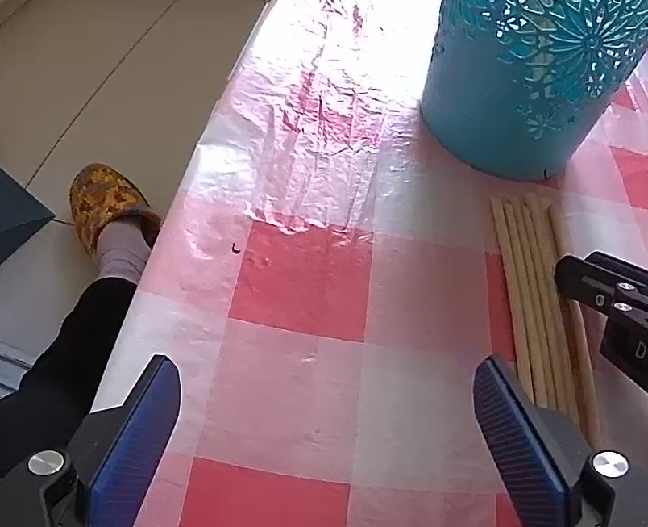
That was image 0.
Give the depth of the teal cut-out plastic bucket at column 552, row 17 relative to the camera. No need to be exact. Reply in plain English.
The z-distance from the camera to the teal cut-out plastic bucket at column 552, row 17 is 18 centimetres.

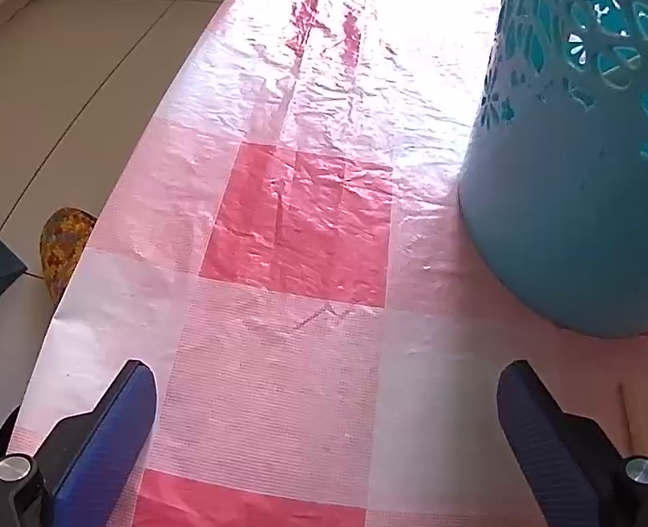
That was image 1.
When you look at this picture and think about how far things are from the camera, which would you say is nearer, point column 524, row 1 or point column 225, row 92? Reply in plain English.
Of point column 524, row 1 and point column 225, row 92, the camera is closer to point column 524, row 1.

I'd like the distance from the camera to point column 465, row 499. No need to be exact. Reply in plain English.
Looking through the camera, point column 465, row 499 is about 11 centimetres away.

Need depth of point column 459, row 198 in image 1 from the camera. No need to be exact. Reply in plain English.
Point column 459, row 198 in image 1 appears at a camera distance of 17 centimetres.

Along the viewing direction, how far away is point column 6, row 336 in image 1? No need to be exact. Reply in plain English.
Point column 6, row 336 in image 1 has a depth from the camera of 57 centimetres.

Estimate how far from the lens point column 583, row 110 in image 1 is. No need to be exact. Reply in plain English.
Looking through the camera, point column 583, row 110 in image 1 is about 9 centimetres away.

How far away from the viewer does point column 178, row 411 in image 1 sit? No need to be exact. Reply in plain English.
The camera is separated from point column 178, row 411 in image 1 by 12 centimetres.

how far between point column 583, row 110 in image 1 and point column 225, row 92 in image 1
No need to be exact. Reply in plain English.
Measured point to point, point column 583, row 110 in image 1 and point column 225, row 92 in image 1 are 14 centimetres apart.

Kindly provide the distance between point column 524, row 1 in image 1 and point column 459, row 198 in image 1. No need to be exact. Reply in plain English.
Measured in 3D, the distance from point column 524, row 1 in image 1 to point column 459, row 198 in image 1 is 8 centimetres.

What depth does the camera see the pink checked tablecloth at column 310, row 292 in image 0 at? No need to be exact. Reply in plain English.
The distance between the camera and the pink checked tablecloth at column 310, row 292 in image 0 comes out to 21 centimetres.

